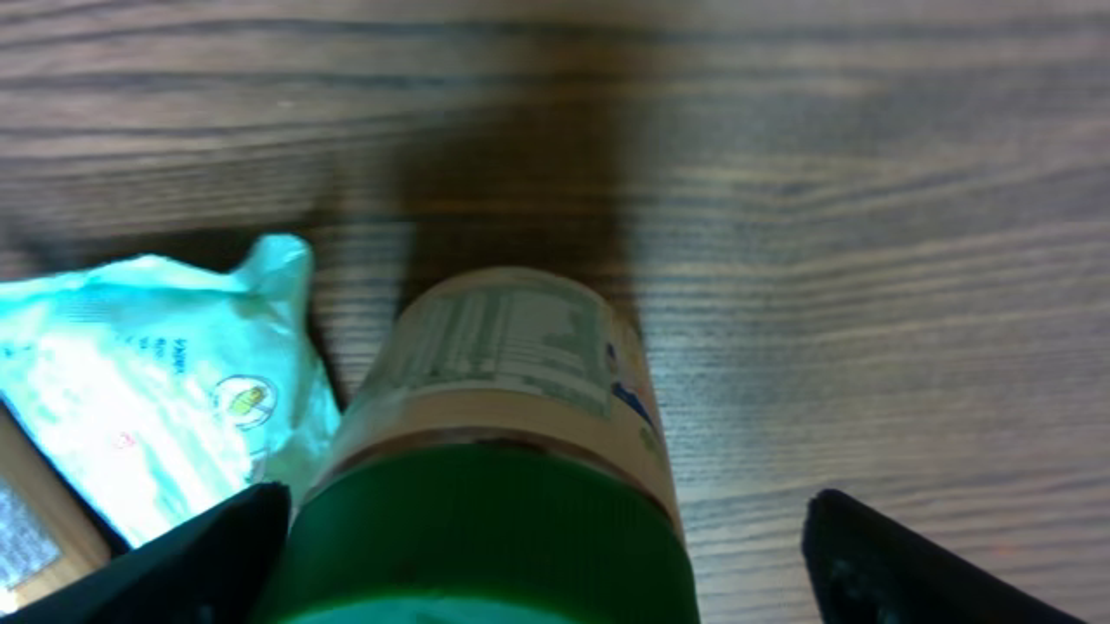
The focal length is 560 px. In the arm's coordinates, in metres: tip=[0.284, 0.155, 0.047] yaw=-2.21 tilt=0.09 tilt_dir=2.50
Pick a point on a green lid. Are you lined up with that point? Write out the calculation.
Green lid: pixel (495, 527)
Going straight down, the gripper lands at: (550, 342)
Gap right in the image ≈ -0.006 m
Gap up in the image ≈ 0.024 m (measured in the arm's xy plane; from this camera angle, the point appears below the landing spot)
Image right, in the arm's axes = (cos(yaw), sin(yaw)) = (cos(-2.21), sin(-2.21)) = (-0.597, -0.803)
Image up, in the arm's axes = (-sin(yaw), cos(yaw)) = (0.803, -0.597)
Move = gap right * image right + gap up * image up = -0.006 * (-0.597, -0.803) + 0.024 * (0.803, -0.597) = (0.023, -0.010) m
Goal = tip + move = (0.284, 0.155) + (0.023, -0.010) = (0.307, 0.145) m
Length of the move = sqrt(0.023^2 + (-0.010)^2) = 0.025 m
Lined up (within 0.02 m)? 0.025 >= 0.02, so no
